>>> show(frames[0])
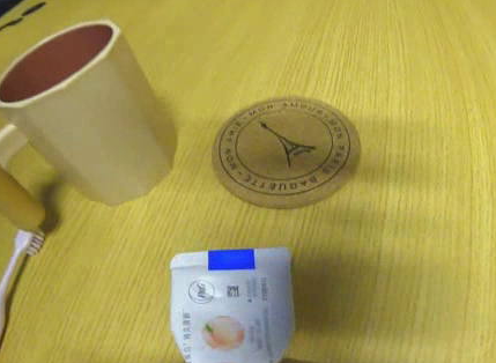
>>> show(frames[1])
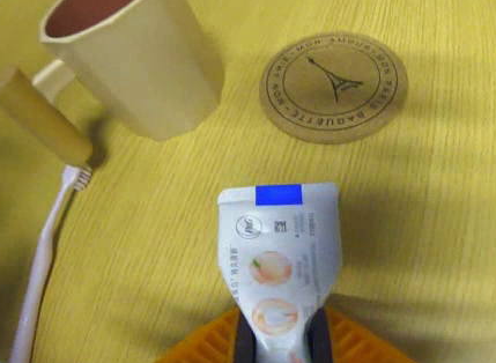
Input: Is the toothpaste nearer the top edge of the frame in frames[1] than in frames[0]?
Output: yes
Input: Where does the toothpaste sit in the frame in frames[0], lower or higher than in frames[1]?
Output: lower
